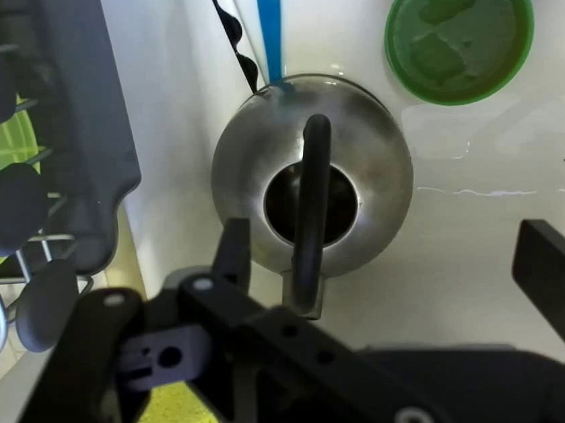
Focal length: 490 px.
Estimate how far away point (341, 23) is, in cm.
46.7
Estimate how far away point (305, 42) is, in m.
0.478
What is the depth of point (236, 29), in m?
0.477
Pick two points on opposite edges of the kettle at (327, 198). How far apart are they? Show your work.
Real span ~ 17.5 cm
Endpoints: (237, 112), (382, 251)
Span in the image = sqrt((382 - 237)**2 + (251 - 112)**2) = 201 px
